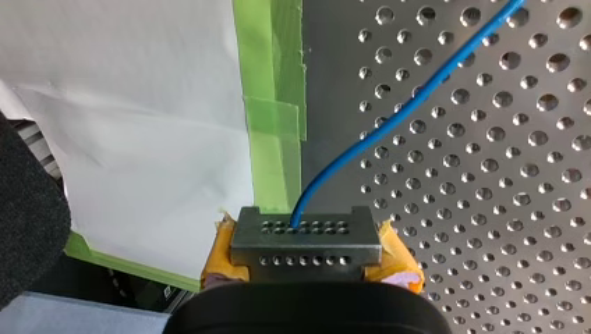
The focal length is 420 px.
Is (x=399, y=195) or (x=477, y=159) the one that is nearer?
(x=477, y=159)

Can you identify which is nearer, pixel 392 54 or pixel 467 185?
pixel 392 54

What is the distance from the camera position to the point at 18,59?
371 mm

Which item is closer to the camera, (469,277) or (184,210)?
(469,277)

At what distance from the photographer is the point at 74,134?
401 mm

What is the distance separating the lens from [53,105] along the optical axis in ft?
1.288

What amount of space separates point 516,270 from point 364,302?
0.241 metres

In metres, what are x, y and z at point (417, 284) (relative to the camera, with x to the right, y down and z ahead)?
(0.031, 0.028, 0.110)

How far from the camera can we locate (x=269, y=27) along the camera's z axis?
23.9 cm

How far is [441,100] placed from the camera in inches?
8.94

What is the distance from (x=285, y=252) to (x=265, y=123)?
0.603 ft

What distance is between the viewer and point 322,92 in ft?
0.824

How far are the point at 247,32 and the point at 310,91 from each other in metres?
0.050

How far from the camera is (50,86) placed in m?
0.378

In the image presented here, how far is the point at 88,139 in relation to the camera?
1.287 feet

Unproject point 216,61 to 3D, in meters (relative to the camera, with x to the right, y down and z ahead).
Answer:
(-0.052, -0.075, 0.271)

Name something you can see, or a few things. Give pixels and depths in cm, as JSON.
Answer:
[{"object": "white sheet", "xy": [141, 139], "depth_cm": 35.2}]

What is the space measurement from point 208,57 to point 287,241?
0.641 ft
